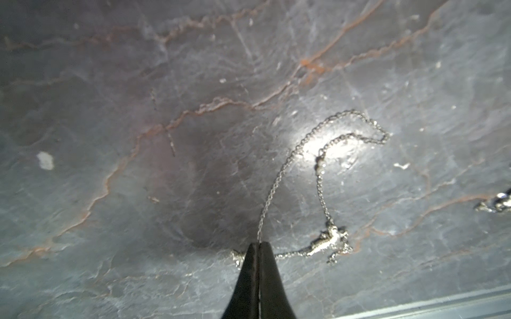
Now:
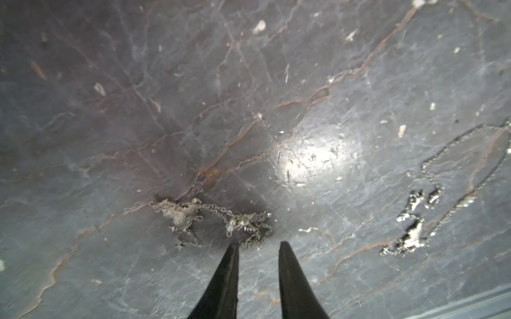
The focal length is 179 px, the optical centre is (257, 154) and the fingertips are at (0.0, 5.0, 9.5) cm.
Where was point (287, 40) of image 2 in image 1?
out of view
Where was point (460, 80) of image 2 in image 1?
out of view
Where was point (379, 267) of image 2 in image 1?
[467, 225]
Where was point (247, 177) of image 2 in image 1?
[356, 81]
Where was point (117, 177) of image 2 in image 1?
[199, 56]
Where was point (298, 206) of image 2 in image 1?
[404, 131]
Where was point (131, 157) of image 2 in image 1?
[222, 28]
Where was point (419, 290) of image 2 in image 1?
[500, 260]
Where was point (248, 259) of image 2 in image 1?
[329, 194]
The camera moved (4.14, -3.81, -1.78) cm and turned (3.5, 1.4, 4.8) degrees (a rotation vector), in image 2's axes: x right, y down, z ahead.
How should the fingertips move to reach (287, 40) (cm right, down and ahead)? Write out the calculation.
Same point in image 1: out of view, so can't triangulate
Depth ≈ 7.7 cm
Right of the camera ≈ 1.3 cm
Down from the camera ≈ -4.6 cm
Offset = (right, down, depth) - fingertips = (1.3, -4.6, 7.7) - (0.0, 5.0, 9.5) = (1.3, -9.6, -1.8) cm
Is that point where the fingertips would close? no
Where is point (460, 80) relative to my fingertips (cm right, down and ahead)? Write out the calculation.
Same point in image 1: out of view, so can't triangulate
Depth ≈ 9.2 cm
Right of the camera ≈ 10.5 cm
Down from the camera ≈ -3.6 cm
Offset = (right, down, depth) - fingertips = (10.5, -3.6, 9.2) - (0.0, 5.0, 9.5) = (10.5, -8.6, -0.3) cm
Is that point where the fingertips would close? no
